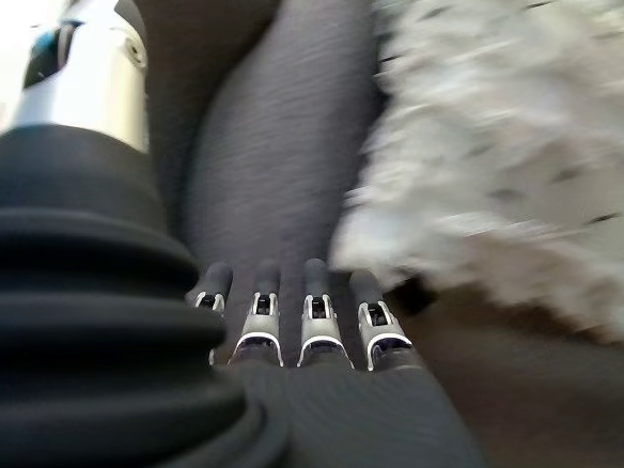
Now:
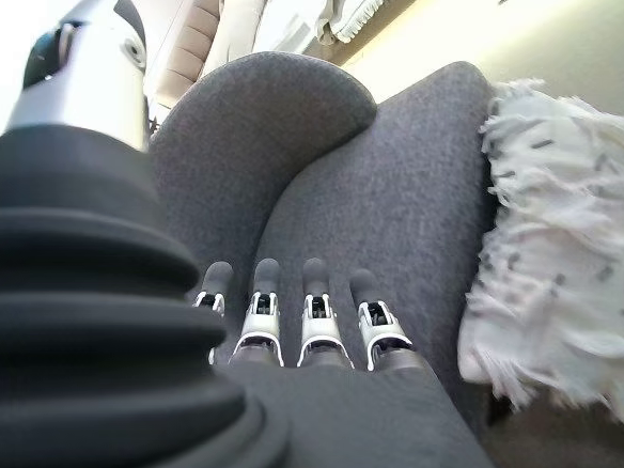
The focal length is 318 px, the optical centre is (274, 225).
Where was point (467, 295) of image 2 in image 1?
[351, 192]
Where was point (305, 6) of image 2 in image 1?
out of view
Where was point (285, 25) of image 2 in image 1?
out of view
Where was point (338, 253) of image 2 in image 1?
[243, 163]
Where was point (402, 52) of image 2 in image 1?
out of view
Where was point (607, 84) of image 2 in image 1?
out of view
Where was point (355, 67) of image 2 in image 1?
out of view
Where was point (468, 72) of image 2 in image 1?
out of view
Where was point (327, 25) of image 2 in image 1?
out of view
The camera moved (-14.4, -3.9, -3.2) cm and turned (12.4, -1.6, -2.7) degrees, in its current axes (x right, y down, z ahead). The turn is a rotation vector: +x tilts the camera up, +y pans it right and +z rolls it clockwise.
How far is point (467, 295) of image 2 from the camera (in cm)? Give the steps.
In image 1: (351, 192)
Lens distortion: small
With the camera's turn undone = (351, 192) rotated by (-12.4, 1.6, 2.7) degrees = (361, 265)
Disparity in x = 361 - 467 = -106 px
Pixels from centre = 361 - 274 = 87 px
Depth = (focal length · move right - pixels from centre · move ahead) / disparity = (318 · (-14.4) - 87 · (-3.2)) / (-106) = (-4579.2 - (-278.4)) / (-106) = -4300.8 / (-106) = 40.6 cm
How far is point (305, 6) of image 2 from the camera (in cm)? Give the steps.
In image 1: out of view, so can't triangulate
Depth by eye ≈ 129.8 cm
